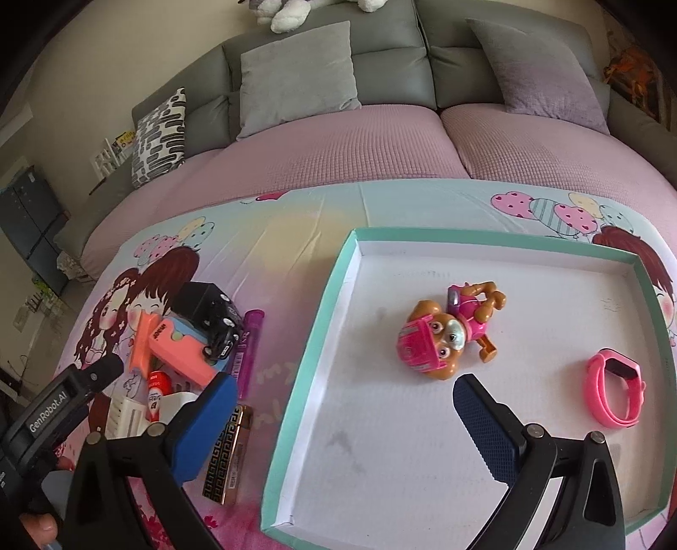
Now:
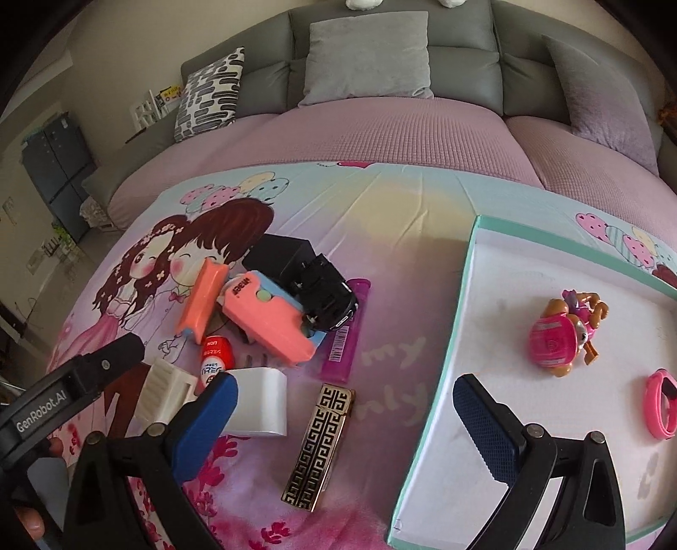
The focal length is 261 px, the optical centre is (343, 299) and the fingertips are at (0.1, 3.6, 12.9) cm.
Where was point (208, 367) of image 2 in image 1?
[152, 396]
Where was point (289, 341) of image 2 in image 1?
[195, 370]
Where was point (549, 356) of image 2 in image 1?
[411, 362]
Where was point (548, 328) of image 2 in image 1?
[407, 334]
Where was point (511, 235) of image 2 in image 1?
[393, 240]
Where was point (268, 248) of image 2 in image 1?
[186, 294]
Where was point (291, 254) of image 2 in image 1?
[200, 297]
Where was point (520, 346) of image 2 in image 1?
[395, 353]
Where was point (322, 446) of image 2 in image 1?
[224, 451]
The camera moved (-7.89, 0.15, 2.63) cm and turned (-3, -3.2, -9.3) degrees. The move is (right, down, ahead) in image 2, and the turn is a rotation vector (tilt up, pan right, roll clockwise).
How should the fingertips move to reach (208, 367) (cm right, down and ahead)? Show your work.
Same point in image 1: (152, 396)
Lens distortion: too large to triangulate
Estimated depth: about 16.5 cm
Right of the camera: about -9.6 cm
Down from the camera: about 4.9 cm
From the fingertips = (right, down, depth) - fingertips = (-9.6, 4.9, 16.5) - (0.1, 3.6, 12.9) = (-9.7, 1.3, 3.6) cm
If I closed now, would that point be between the fingertips? no
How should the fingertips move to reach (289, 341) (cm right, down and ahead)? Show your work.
Same point in image 1: (195, 370)
Lens distortion: too large to triangulate
Estimated depth: about 15.7 cm
Right of the camera = (x - centre x) * depth / focal length = (289 - 343) * 15.7 / 261 = -3.2 cm
Down from the camera = (y - centre y) * depth / focal length = (341 - 299) * 15.7 / 261 = 2.5 cm
From the fingertips = (right, down, depth) - fingertips = (-3.2, 2.5, 15.7) - (0.1, 3.6, 12.9) = (-3.3, -1.1, 2.8) cm
If I closed now, would that point be between the fingertips? no
